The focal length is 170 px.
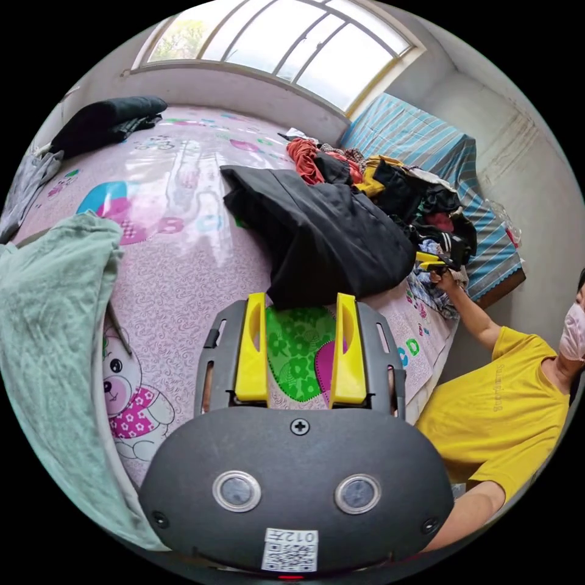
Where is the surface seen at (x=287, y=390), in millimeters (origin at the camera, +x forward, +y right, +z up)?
(207, -8, -123)

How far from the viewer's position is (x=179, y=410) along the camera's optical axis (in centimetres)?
15.0

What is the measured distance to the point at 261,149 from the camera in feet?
2.212

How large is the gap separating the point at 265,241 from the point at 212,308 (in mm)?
174

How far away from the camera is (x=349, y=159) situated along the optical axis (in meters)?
1.152

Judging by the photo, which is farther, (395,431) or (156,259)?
(156,259)

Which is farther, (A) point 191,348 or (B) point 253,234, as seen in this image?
(B) point 253,234

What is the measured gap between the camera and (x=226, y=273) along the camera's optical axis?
255 mm

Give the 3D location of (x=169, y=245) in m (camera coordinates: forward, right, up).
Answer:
(0.240, -0.211, 0.089)

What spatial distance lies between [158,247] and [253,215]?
0.192 m

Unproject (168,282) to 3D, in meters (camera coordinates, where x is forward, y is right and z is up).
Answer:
(0.214, -0.186, 0.023)

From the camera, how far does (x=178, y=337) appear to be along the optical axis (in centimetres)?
19.0

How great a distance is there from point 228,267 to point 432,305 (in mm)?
880

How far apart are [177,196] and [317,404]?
1.603ft

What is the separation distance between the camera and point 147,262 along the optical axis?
0.209 metres

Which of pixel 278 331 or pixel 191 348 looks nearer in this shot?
pixel 191 348

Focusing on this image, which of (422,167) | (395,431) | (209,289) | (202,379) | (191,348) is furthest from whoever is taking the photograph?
(422,167)

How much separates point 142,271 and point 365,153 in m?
2.446

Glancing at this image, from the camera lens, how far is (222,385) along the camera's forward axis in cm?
6.3

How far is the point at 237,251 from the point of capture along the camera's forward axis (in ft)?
0.936

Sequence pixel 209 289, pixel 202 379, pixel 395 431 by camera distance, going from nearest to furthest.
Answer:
pixel 395 431, pixel 202 379, pixel 209 289

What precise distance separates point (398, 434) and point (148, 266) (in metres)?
0.325

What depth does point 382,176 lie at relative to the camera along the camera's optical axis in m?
0.901
